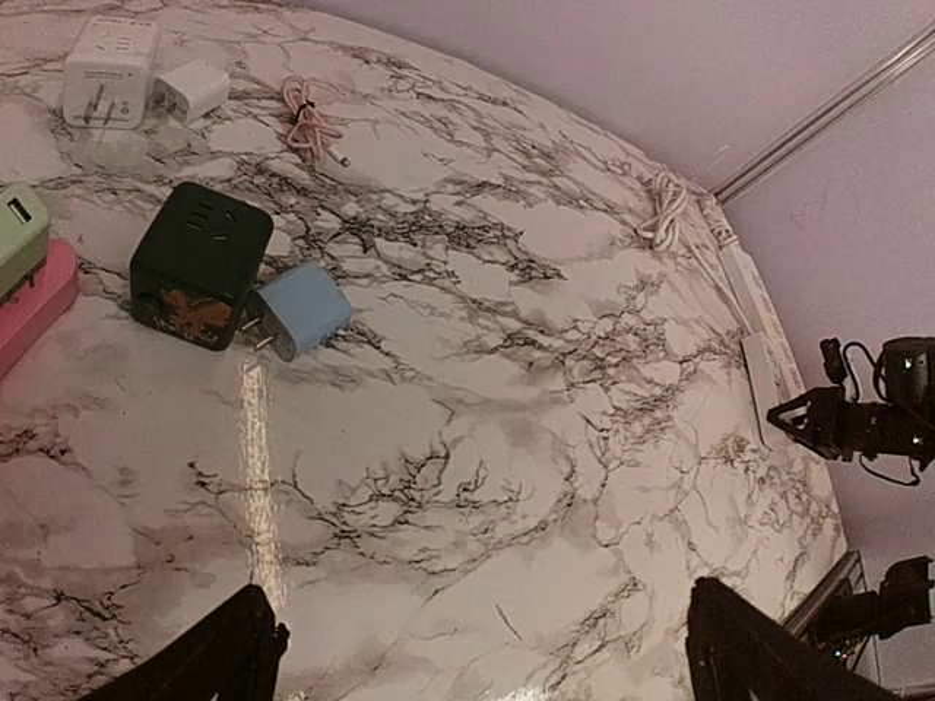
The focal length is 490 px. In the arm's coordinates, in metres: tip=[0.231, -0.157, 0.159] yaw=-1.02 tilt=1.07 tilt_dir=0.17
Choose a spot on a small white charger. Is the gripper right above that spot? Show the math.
Small white charger: at (190, 91)
Spot straight below the gripper: (302, 608)
Offset right in the picture ≈ -0.146 m
Offset up in the picture ≈ 0.287 m
Picture right, in the arm's axes = (cos(yaw), sin(yaw)) = (cos(-1.02), sin(-1.02)) = (0.523, -0.852)
Picture up, in the arm's axes = (-sin(yaw), cos(yaw)) = (0.852, 0.523)
Move = offset right × picture right + offset up × picture up = -0.146 × (0.523, -0.852) + 0.287 × (0.852, 0.523) = (0.168, 0.274) m
Target = tip + move = (0.231, -0.157) + (0.168, 0.274) = (0.399, 0.117) m
Distance to move = √(0.168² + 0.274²) = 0.321 m
Lined up (within 0.02 m)? 0.321 ≥ 0.02, so no
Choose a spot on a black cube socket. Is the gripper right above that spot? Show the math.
Black cube socket: at (200, 263)
Spot straight below the gripper: (302, 608)
Offset right in the picture ≈ -0.082 m
Offset up in the picture ≈ 0.134 m
Picture right, in the arm's axes = (cos(yaw), sin(yaw)) = (cos(-1.02), sin(-1.02)) = (0.523, -0.852)
Picture up, in the arm's axes = (-sin(yaw), cos(yaw)) = (0.852, 0.523)
Move = offset right × picture right + offset up × picture up = -0.082 × (0.523, -0.852) + 0.134 × (0.852, 0.523) = (0.071, 0.140) m
Target = tip + move = (0.231, -0.157) + (0.071, 0.140) = (0.302, -0.017) m
Distance to move = √(0.071² + 0.140²) = 0.157 m
Lined up (within 0.02 m)? 0.157 ≥ 0.02, so no
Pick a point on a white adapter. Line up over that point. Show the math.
White adapter: at (110, 70)
Spot straight below the gripper: (302, 608)
Offset right in the picture ≈ -0.193 m
Offset up in the picture ≈ 0.253 m
Picture right, in the arm's axes = (cos(yaw), sin(yaw)) = (cos(-1.02), sin(-1.02)) = (0.523, -0.852)
Picture up, in the arm's axes = (-sin(yaw), cos(yaw)) = (0.852, 0.523)
Move = offset right × picture right + offset up × picture up = -0.193 × (0.523, -0.852) + 0.253 × (0.852, 0.523) = (0.115, 0.297) m
Target = tip + move = (0.231, -0.157) + (0.115, 0.297) = (0.346, 0.140) m
Distance to move = √(0.115² + 0.297²) = 0.318 m
Lined up before the move (within 0.02 m)? 0.318 ≥ 0.02, so no
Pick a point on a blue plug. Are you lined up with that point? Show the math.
Blue plug: at (300, 310)
Spot straight below the gripper: (302, 608)
Offset right in the picture ≈ -0.028 m
Offset up in the picture ≈ 0.145 m
Picture right, in the arm's axes = (cos(yaw), sin(yaw)) = (cos(-1.02), sin(-1.02)) = (0.523, -0.852)
Picture up, in the arm's axes = (-sin(yaw), cos(yaw)) = (0.852, 0.523)
Move = offset right × picture right + offset up × picture up = -0.028 × (0.523, -0.852) + 0.145 × (0.852, 0.523) = (0.109, 0.100) m
Target = tip + move = (0.231, -0.157) + (0.109, 0.100) = (0.340, -0.057) m
Distance to move = √(0.109² + 0.100²) = 0.148 m
Lined up (within 0.02 m)? 0.148 ≥ 0.02, so no
